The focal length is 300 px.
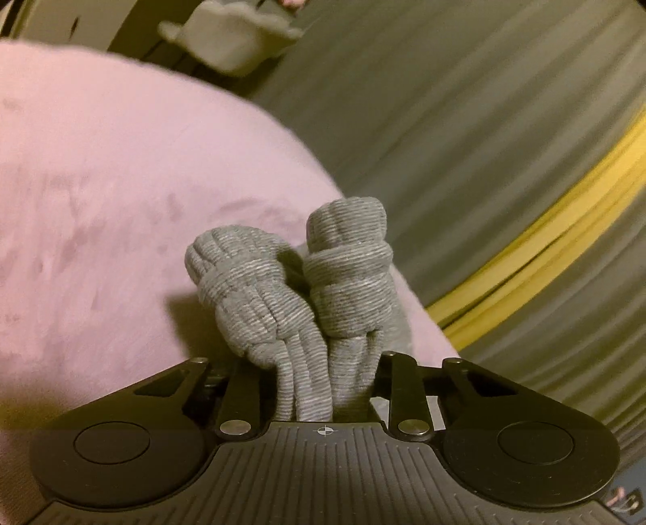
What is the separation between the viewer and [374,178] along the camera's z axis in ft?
3.594

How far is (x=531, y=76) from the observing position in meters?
0.750

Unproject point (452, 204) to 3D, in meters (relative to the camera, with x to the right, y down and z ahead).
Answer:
(0.454, -0.245, 0.996)

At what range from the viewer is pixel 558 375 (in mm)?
924

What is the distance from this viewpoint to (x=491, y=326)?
1010 millimetres

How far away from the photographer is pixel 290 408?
0.279 ft

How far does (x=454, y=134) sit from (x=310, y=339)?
109.6 centimetres

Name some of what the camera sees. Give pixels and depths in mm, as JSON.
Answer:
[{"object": "pants", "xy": [347, 274], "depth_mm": 94}]

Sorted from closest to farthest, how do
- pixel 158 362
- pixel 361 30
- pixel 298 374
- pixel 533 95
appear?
pixel 298 374
pixel 158 362
pixel 533 95
pixel 361 30

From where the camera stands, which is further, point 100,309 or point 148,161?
point 148,161

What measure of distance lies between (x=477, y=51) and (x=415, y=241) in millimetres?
818

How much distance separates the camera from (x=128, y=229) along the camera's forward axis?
0.134 metres

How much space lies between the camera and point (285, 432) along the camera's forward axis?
6.1 cm

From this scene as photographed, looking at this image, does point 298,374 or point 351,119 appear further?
point 351,119

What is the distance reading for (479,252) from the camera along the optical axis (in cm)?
99.0

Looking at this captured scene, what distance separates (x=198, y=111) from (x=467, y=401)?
34.6cm

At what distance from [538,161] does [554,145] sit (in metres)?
0.102

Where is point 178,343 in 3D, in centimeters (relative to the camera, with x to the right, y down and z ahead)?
(-6.8, 3.2, 12.4)
